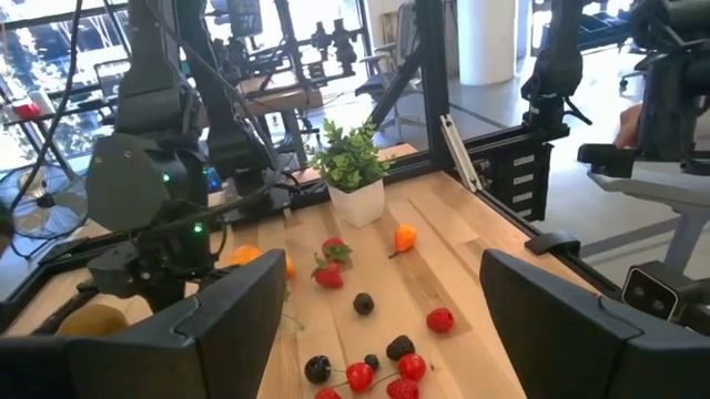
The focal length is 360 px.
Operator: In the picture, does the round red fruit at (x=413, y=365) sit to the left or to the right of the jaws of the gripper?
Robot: right
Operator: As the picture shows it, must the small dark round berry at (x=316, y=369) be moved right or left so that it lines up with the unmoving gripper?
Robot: right
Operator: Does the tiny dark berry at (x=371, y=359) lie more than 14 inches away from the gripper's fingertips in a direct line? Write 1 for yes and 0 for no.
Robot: 0
